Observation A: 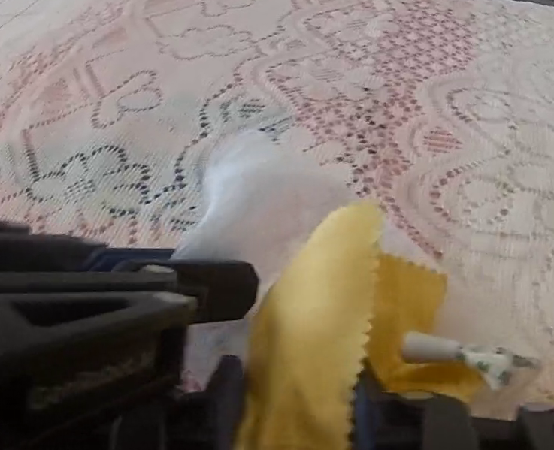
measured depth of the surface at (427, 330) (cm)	16.2
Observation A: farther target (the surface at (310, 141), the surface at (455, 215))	surface at (310, 141)
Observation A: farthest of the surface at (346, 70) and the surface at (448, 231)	surface at (346, 70)
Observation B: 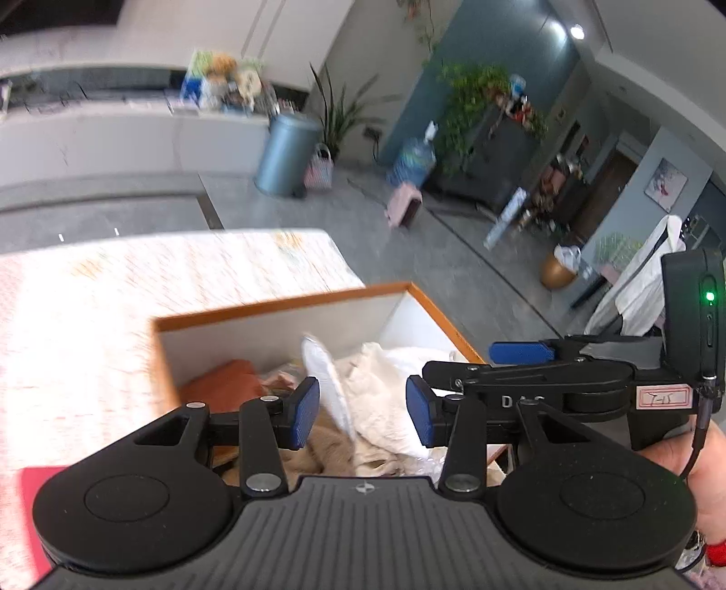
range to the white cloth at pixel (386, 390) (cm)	32.2
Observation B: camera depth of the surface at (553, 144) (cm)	344.1
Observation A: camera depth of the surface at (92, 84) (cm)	30.2
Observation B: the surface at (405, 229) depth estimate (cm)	186.1
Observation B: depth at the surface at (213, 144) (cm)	134.0
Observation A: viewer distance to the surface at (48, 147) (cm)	26.4
